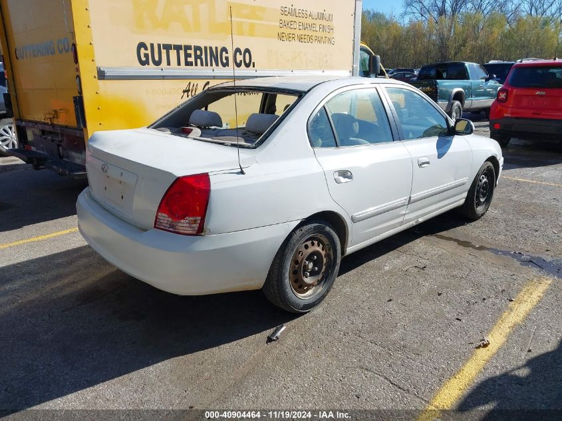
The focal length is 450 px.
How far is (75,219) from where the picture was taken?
5438 mm

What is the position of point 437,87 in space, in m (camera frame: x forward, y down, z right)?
(12.95, -3.50, 4.47)

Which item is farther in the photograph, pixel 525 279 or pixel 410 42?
pixel 410 42

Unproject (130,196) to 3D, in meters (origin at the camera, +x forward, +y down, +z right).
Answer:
(2.94, -0.09, -0.97)

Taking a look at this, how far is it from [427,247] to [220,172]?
270 cm

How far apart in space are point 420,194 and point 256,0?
3.91 metres

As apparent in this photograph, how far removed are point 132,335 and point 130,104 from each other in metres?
3.29

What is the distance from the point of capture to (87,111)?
16.6 ft

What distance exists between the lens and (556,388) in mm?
2533

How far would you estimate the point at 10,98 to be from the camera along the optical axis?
670cm

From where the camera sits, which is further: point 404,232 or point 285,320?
point 404,232

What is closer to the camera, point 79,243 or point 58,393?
point 58,393

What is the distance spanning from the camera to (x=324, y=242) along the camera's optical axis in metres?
3.33

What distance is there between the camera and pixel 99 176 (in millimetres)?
3314

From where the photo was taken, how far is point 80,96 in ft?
16.6

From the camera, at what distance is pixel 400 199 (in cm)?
391

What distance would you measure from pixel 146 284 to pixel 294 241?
1.44m

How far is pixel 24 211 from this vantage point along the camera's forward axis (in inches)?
225

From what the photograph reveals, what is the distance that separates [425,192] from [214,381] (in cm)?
261

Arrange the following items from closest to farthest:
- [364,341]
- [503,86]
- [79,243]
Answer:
[364,341]
[79,243]
[503,86]

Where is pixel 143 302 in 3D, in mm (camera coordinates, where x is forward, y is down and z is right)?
(3449, 701, -1039)

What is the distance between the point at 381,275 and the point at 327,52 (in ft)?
16.7

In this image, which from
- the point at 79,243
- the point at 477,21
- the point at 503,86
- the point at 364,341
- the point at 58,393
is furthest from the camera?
the point at 477,21
